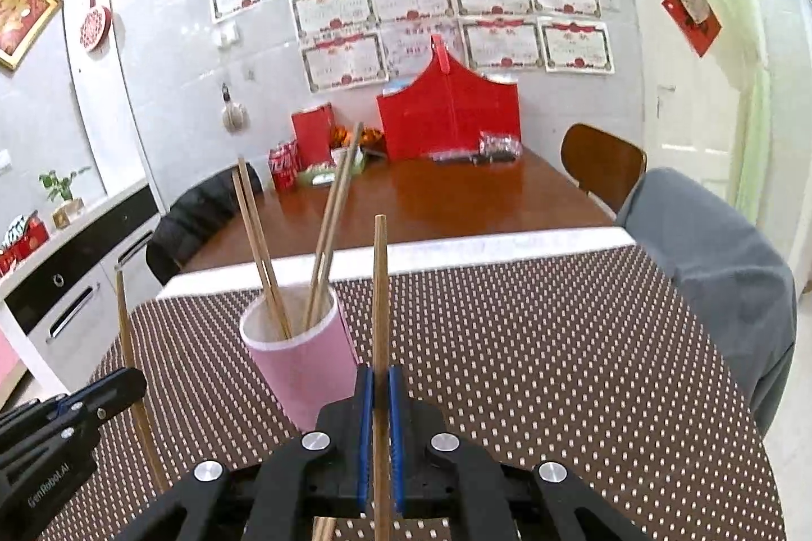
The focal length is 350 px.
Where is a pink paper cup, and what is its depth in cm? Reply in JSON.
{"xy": [308, 371], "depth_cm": 23.8}
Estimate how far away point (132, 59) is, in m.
0.934
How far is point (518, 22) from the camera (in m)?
0.821
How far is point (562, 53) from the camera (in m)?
0.855
